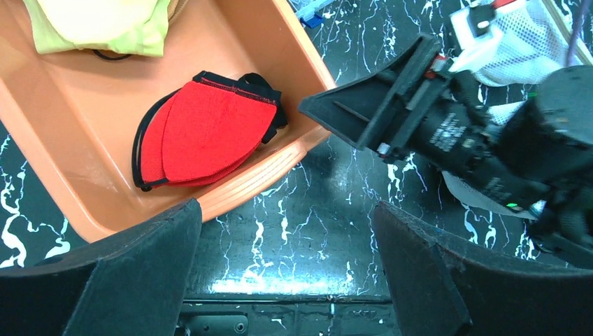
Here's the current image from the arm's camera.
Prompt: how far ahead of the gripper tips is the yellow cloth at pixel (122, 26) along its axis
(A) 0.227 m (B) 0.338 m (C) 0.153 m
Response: (A)

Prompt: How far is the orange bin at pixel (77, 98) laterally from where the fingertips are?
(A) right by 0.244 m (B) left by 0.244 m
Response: (B)

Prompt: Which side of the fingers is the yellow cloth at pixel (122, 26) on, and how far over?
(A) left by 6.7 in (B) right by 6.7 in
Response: (A)

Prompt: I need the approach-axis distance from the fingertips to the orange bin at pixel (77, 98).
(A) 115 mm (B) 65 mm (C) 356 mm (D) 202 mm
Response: (D)

